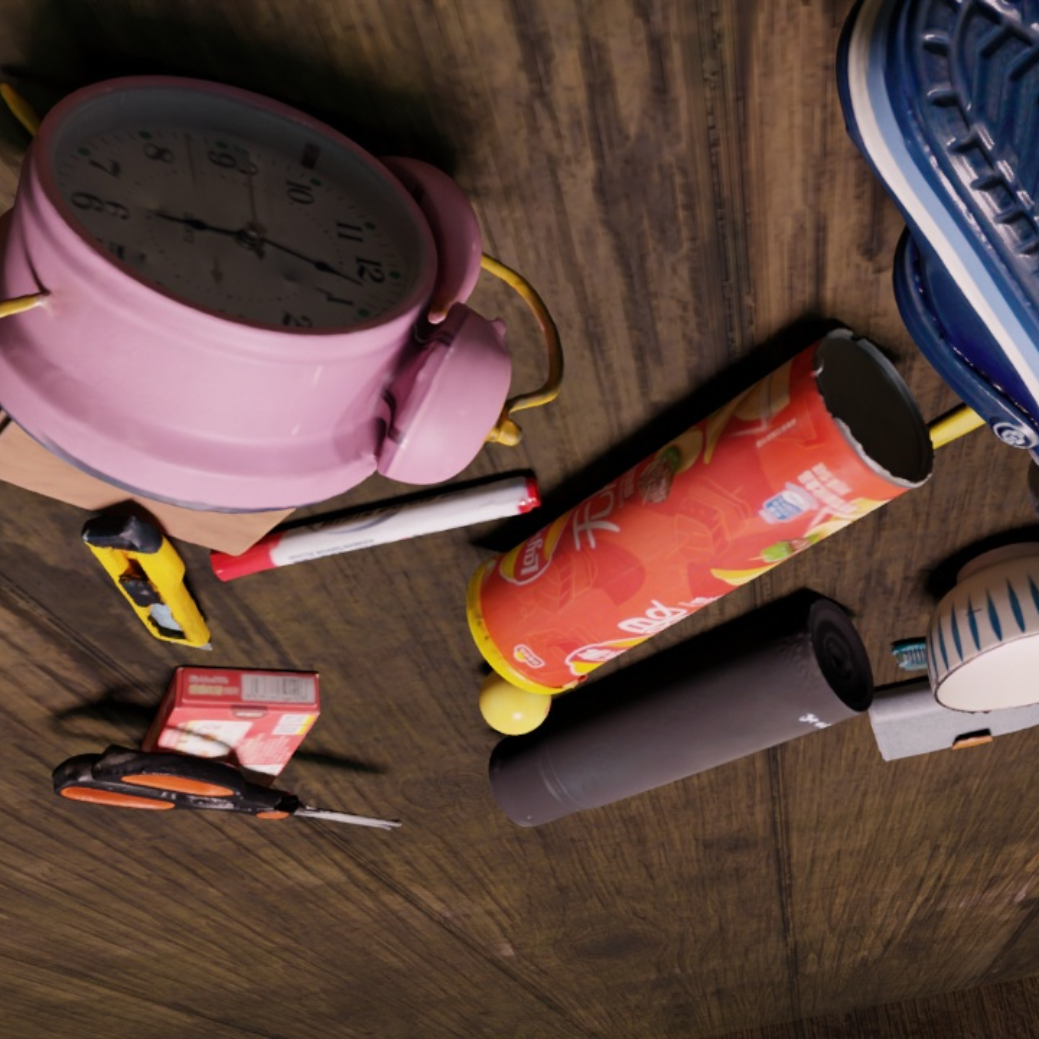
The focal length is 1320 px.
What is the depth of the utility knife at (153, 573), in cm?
58.2
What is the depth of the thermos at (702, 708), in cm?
79.4
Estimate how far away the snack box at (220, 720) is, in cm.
75.0
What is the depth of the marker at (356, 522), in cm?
57.5
